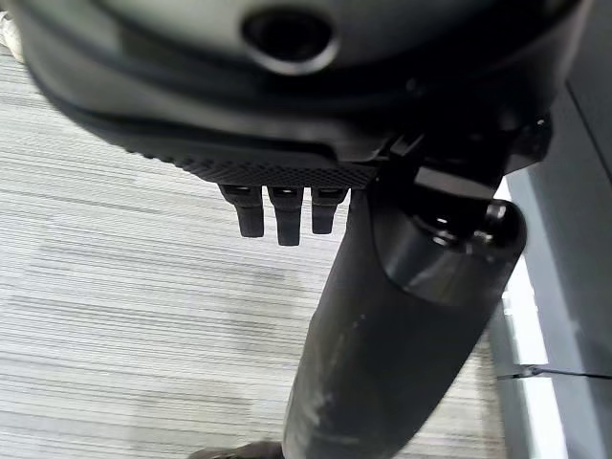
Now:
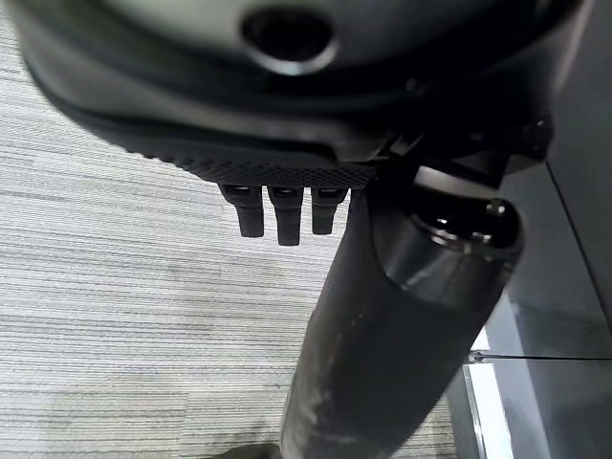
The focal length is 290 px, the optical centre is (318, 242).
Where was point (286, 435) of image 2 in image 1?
on the gripper
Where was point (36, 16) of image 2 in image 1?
on the gripper
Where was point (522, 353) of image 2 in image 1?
[582, 370]
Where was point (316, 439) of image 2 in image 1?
on the gripper
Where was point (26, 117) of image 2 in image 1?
hidden
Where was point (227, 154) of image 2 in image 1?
on the gripper
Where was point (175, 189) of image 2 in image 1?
hidden
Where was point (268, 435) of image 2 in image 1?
hidden
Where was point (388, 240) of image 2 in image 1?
on the gripper
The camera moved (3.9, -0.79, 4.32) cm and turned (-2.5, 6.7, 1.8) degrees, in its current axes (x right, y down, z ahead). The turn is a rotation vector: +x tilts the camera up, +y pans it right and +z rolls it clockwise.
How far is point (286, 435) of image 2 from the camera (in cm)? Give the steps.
Match in image 1: it moves with the camera, so can't triangulate
Estimated depth ≈ 8.5 cm
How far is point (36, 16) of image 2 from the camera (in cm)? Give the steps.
Match in image 1: it moves with the camera, so can't triangulate
Estimated depth ≈ 4.1 cm
